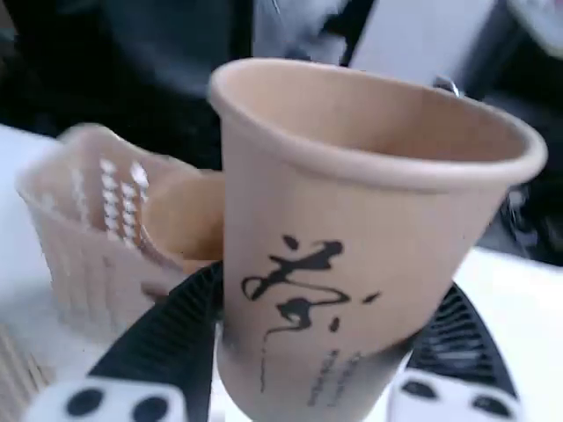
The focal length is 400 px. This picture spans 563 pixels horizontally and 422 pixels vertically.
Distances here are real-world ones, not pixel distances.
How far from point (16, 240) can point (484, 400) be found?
0.41 metres

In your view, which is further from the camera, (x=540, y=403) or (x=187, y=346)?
(x=540, y=403)

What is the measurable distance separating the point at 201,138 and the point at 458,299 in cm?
63.2

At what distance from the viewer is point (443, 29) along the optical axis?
1772mm

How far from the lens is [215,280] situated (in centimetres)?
11.5

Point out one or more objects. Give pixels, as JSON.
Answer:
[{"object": "held paper cup", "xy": [369, 175]}]

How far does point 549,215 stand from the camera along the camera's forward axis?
171.5 centimetres

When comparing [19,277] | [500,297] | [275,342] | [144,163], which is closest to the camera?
[275,342]

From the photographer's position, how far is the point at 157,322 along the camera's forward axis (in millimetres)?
96

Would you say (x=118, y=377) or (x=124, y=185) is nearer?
(x=118, y=377)

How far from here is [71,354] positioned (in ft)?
1.05

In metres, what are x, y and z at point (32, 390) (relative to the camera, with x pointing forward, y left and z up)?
(0.297, 0.182, -0.138)

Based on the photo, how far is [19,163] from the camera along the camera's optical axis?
43.5 cm

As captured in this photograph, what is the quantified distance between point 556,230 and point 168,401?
6.588 ft

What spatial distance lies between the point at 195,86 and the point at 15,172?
29.1 centimetres

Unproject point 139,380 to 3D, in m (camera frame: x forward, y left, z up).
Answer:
(0.080, 0.027, -0.035)

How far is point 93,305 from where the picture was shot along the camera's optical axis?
11.71 inches

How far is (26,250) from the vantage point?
37.3 centimetres
